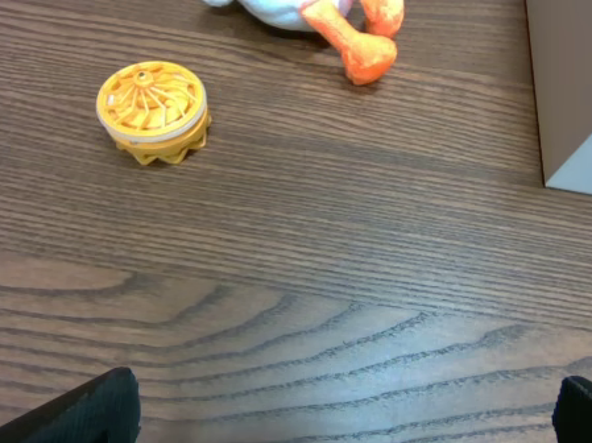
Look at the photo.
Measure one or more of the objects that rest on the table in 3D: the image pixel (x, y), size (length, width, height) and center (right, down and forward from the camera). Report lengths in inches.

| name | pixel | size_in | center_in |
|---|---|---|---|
| yellow plastic gear toy | [152, 111] | [1.9, 1.8, 1.1] | [-2.7, -2.0, 8.9] |

